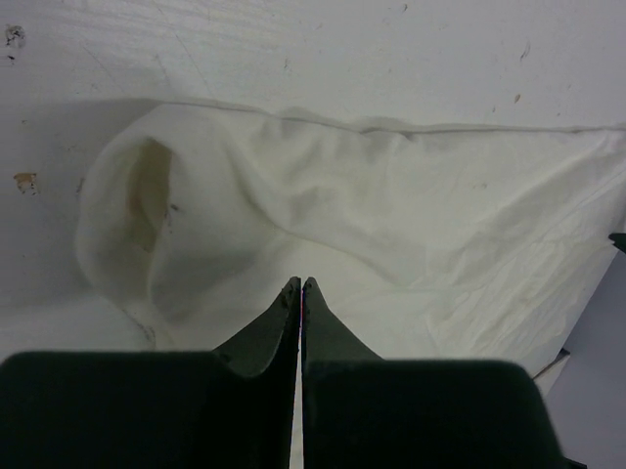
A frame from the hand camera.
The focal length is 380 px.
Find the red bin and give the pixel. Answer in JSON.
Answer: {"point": null}
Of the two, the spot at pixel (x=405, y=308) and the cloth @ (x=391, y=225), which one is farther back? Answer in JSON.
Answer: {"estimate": "spot at pixel (x=405, y=308)"}
